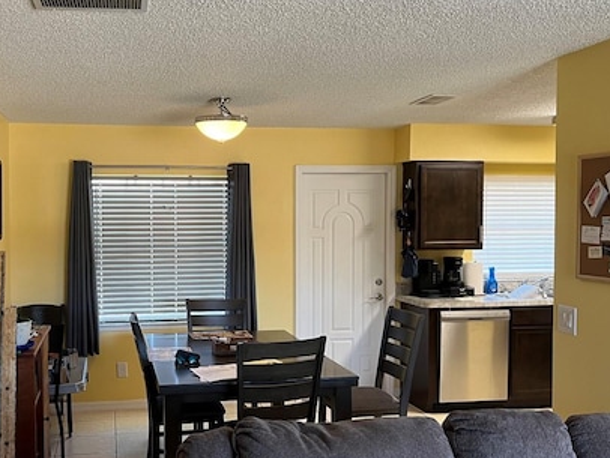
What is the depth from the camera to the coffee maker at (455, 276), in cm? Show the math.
Opposite edges: (457, 256), (457, 296)
Physical size parallel to the image plane ≈ 33.7 cm
Size in pixels = 296 - 256 = 40 px
Focal length ≈ 640 px
Depth = focal length × physical size / size in pixels = 640 × 33.7 / 40 = 539.2 cm
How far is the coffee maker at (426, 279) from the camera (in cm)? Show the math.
Opposite edges: (426, 258), (426, 296)
Physical size parallel to the image plane ≈ 31.8 cm
Size in pixels = 296 - 258 = 38 px
Depth = focal length × physical size / size in pixels = 640 × 31.8 / 38 = 535.6 cm
